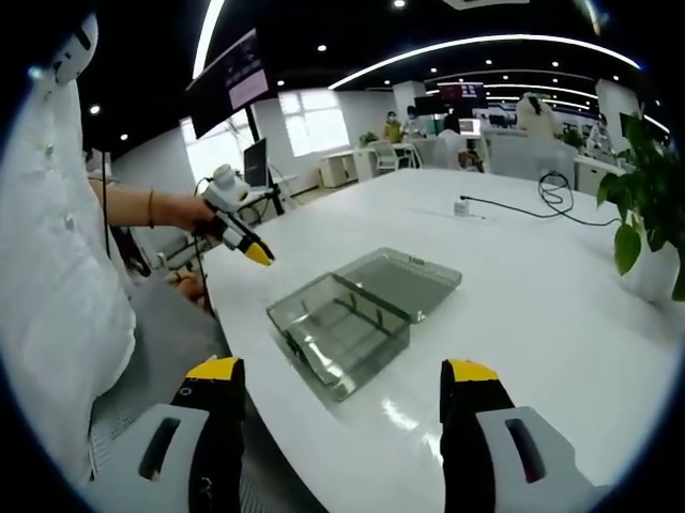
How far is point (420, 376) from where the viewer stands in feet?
0.698

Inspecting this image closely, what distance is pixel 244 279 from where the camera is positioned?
1.646ft

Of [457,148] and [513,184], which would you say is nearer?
[513,184]

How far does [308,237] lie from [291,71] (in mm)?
5204

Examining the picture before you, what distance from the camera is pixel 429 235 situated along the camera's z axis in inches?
18.98

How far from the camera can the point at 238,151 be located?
13.771 feet

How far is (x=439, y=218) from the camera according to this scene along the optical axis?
547 mm

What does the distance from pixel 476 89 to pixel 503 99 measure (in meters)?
4.246

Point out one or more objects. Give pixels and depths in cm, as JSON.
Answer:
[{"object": "box", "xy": [338, 332], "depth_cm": 29.8}]

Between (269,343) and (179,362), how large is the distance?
13.9 cm

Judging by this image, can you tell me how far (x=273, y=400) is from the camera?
221mm

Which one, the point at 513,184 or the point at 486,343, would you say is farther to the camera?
the point at 513,184

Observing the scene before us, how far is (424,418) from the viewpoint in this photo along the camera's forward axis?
169 mm

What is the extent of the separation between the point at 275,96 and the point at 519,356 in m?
5.811

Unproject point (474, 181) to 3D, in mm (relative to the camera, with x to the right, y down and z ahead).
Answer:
(563, -345, 812)

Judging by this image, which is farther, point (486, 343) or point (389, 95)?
point (389, 95)

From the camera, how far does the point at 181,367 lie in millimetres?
210

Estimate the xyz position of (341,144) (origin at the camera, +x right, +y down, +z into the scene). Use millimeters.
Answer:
(-40, -3040, 5355)
